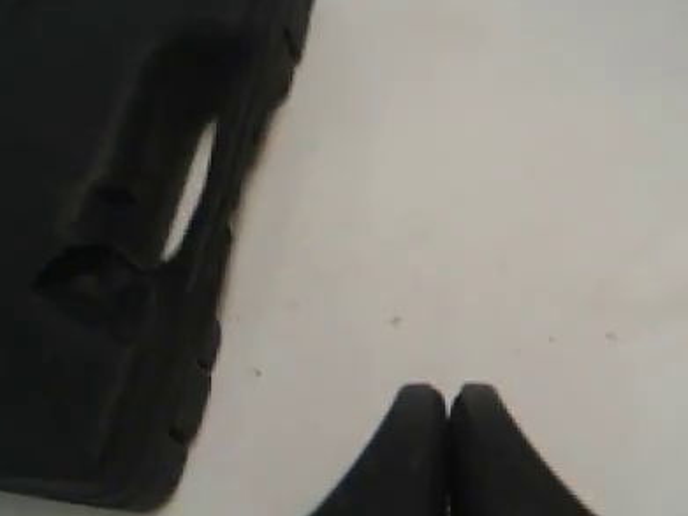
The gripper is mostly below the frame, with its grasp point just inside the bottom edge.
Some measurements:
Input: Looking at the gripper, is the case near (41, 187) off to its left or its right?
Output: left
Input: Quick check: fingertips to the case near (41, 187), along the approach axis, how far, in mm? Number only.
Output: 233
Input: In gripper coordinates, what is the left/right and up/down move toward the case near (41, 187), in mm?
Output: left 154 and down 21
